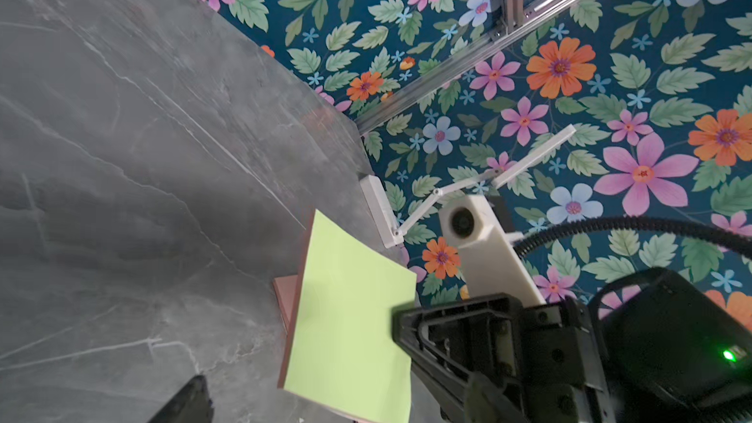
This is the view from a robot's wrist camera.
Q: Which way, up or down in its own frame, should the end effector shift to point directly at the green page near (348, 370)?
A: For pointing at the green page near (348, 370), the required vertical shift in the tool frame is down.
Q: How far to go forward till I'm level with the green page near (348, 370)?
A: The along-axis distance from the fingertips to the green page near (348, 370) works out to 1.5 inches.
